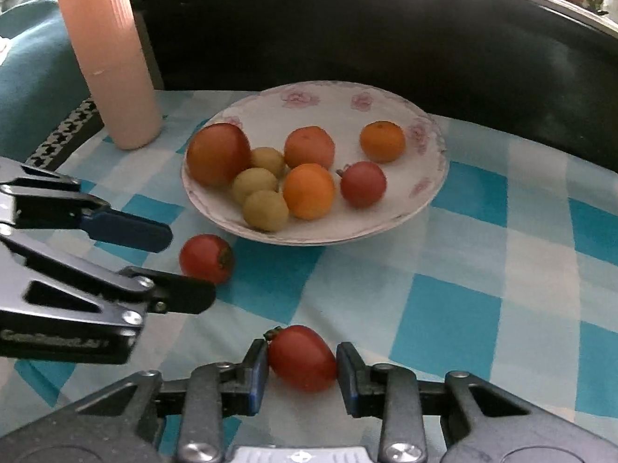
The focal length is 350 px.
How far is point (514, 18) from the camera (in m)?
0.163
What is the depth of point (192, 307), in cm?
16.0
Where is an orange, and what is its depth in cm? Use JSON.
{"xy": [310, 185], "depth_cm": 19.7}
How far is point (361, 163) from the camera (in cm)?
20.4
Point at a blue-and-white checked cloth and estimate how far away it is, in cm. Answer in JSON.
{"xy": [532, 280], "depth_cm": 17.8}
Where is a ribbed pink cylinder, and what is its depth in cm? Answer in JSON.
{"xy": [117, 72], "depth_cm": 23.0}
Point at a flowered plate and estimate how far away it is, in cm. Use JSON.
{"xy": [340, 107], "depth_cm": 27.0}
